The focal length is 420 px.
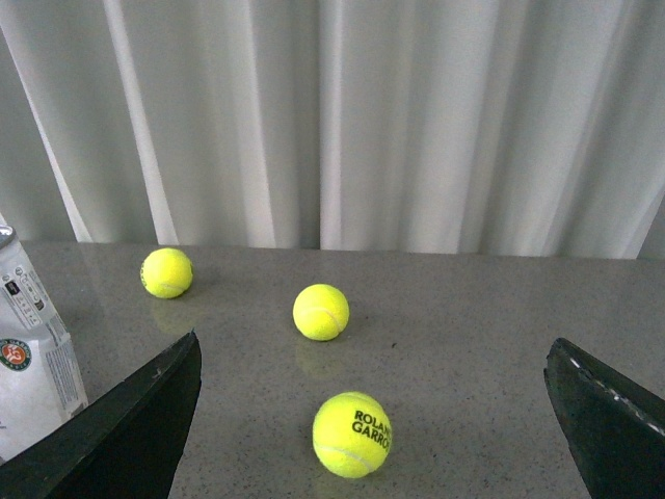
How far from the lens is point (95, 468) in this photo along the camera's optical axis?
64 mm

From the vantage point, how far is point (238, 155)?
0.646 meters

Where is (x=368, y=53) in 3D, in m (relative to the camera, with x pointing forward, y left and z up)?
(0.547, -0.047, 0.267)

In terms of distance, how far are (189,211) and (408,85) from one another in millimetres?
401

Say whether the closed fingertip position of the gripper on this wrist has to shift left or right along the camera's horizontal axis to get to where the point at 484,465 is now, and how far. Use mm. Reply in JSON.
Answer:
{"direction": "right", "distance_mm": 128}

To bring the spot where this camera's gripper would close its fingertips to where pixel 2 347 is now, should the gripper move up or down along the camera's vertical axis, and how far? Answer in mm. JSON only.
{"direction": "down", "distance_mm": 43}

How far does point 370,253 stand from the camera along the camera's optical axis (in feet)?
2.294

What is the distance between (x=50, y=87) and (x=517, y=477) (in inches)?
29.31

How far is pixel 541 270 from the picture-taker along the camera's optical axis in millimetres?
655

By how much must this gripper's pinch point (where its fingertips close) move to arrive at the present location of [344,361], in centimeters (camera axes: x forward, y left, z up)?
(38.0, -0.5, -10.1)

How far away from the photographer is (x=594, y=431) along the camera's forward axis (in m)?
0.082

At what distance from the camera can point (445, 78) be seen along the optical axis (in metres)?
0.564

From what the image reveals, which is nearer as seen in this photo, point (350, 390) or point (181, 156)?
point (350, 390)

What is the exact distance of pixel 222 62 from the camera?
1.895 feet

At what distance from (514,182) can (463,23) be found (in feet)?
0.848

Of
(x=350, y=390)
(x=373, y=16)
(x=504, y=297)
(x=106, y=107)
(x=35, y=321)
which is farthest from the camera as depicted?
(x=106, y=107)

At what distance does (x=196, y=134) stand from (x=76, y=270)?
0.285 m

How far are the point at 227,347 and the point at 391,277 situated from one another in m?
0.269

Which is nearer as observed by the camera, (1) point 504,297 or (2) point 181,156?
(1) point 504,297

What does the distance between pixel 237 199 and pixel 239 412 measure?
38.2 cm

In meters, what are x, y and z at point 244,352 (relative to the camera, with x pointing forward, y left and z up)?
(0.489, 0.104, -0.116)

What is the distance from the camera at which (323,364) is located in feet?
1.558

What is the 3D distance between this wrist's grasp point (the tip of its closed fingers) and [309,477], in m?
0.310

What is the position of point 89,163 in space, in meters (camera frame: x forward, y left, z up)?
(0.657, 0.389, 0.146)

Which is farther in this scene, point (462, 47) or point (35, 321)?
point (462, 47)

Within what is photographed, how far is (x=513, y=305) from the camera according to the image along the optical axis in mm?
575

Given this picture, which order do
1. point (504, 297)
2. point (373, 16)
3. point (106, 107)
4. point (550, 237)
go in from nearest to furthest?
1. point (373, 16)
2. point (504, 297)
3. point (106, 107)
4. point (550, 237)
